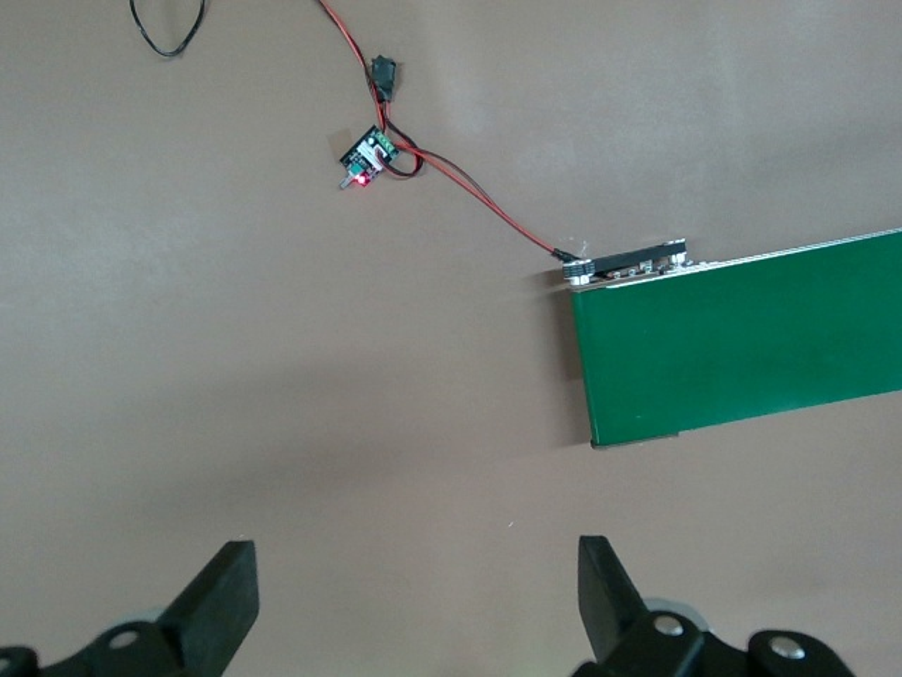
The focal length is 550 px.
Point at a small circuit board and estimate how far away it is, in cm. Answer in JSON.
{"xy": [374, 151], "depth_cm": 52.8}
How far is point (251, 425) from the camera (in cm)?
59.0
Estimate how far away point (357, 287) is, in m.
0.562
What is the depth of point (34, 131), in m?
0.533
